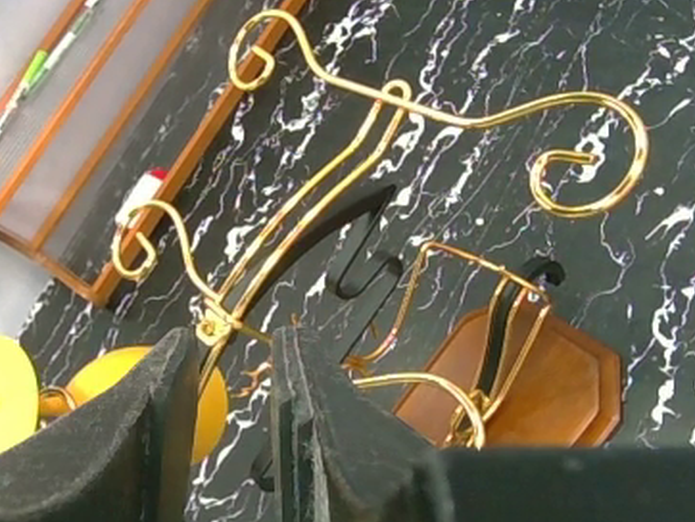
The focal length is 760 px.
Range to the surface at (605, 116)?
It's 620 mm away.
Report the depth value at the surface at (346, 70).
793 mm, roughly.
Calculate the distance from the surface at (605, 116) to the surface at (688, 89).
Looks like 61 mm.
Depth estimate for the surface at (559, 87), please.
653 mm or so.
What distance is there between the surface at (346, 70) and the surface at (559, 87)?
My estimate is 234 mm.
